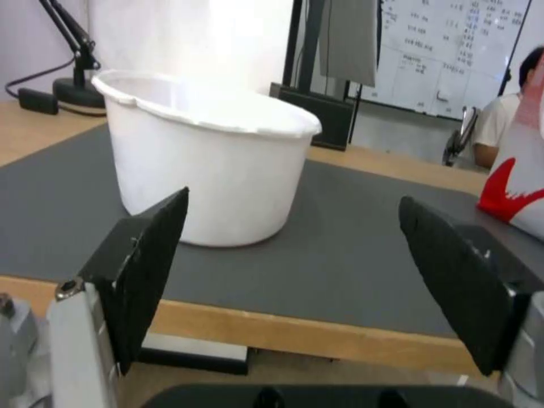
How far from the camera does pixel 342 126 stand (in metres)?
0.706

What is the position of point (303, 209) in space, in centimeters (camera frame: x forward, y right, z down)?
(38.0, 4.4, 0.5)

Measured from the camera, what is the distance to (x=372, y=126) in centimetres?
308.9

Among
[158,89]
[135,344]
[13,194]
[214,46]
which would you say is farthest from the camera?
[214,46]

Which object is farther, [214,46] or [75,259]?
[214,46]

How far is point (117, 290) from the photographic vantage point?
7.7 cm

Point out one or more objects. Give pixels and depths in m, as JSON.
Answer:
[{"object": "bowl", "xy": [209, 156], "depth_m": 0.222}]

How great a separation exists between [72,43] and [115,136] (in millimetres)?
505

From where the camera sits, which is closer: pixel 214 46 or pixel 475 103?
pixel 214 46

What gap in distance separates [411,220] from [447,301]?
29mm

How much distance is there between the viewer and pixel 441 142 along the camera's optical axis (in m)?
3.182

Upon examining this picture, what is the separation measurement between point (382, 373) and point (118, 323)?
4.742 ft

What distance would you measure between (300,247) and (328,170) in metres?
0.277

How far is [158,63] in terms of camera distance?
0.774 meters

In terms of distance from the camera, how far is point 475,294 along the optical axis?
3.28 inches

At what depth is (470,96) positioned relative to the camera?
2.849 metres

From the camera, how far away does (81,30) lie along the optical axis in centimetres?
59.7

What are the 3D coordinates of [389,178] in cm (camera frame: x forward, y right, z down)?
(59.0, 25.2, -4.3)
